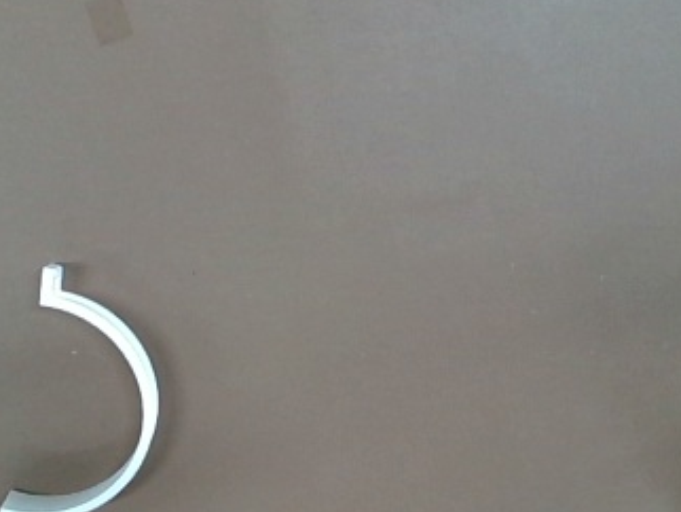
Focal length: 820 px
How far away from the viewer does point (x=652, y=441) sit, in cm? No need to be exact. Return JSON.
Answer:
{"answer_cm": 60}
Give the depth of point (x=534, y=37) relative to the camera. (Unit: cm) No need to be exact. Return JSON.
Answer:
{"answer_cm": 55}
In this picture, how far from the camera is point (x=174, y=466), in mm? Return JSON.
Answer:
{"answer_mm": 568}
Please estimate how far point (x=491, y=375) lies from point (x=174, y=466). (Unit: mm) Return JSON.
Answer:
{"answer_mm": 232}
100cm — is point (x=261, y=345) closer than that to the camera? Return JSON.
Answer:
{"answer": true}
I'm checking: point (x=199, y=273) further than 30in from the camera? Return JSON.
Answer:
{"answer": false}
